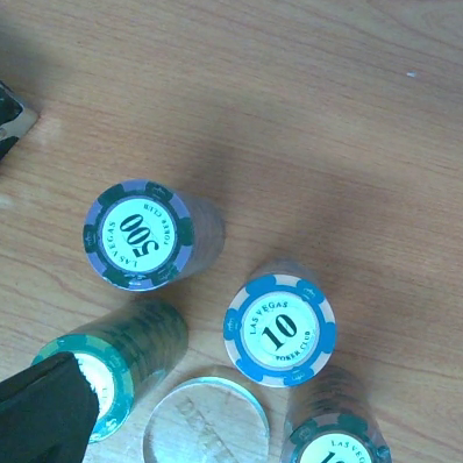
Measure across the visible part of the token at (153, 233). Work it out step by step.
Actual size ≈ 3.8 cm
Edge pixels: (134, 290), (169, 189)
Size in pixels = √((169 − 134)² + (290 − 189)²) = 107 px
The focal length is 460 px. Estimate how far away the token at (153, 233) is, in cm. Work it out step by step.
Depth = focal length × actual size ÷ size in pixels = 460 × 3.8 ÷ 107 = 16.3 cm
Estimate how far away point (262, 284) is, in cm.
16.2
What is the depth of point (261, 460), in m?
0.226
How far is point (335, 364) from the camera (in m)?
0.229
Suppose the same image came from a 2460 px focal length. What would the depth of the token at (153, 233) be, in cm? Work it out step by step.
Depth = focal length × actual size ÷ size in pixels = 2460 × 3.8 ÷ 107 = 87.4 cm
